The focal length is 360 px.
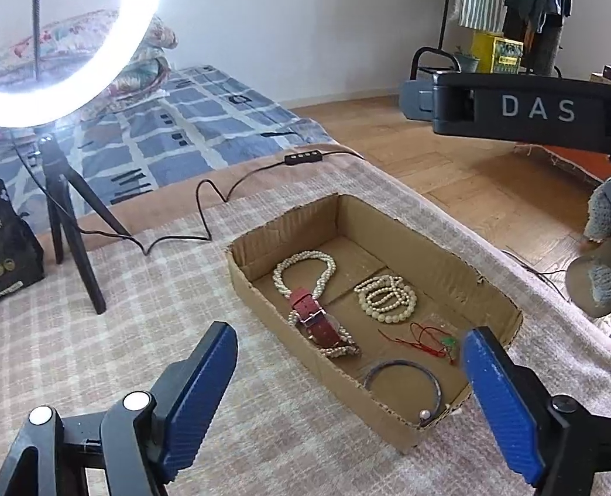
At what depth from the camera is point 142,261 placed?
0.43 metres

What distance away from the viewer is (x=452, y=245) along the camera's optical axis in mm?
440

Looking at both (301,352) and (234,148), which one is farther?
(234,148)

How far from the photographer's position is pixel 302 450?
0.848 feet

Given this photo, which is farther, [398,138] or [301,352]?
[398,138]

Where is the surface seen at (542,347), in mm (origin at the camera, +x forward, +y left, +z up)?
(319, -254, -112)

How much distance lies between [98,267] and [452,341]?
16.93 inches

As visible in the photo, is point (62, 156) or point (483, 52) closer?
point (62, 156)

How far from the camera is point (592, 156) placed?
1133 mm

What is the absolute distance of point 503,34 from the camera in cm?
179.7

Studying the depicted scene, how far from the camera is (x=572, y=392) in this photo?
27.1cm

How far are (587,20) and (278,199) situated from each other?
3116mm

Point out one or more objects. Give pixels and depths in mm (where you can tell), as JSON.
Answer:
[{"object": "shallow cardboard box", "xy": [486, 293], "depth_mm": 320}, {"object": "pearl necklace", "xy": [303, 269]}, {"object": "dark wire bangle", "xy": [402, 381]}, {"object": "cream bead bracelet", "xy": [385, 297]}, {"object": "red-strap watch", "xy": [313, 316], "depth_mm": 296}, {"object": "tripod", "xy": [55, 169], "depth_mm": 319}]

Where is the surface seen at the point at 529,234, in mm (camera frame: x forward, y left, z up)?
(1007, -724, 38)

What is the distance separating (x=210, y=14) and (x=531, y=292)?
1586 millimetres

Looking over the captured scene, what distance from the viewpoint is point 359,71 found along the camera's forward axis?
186.3 centimetres

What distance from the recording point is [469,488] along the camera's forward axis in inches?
8.68

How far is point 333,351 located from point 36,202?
618 mm
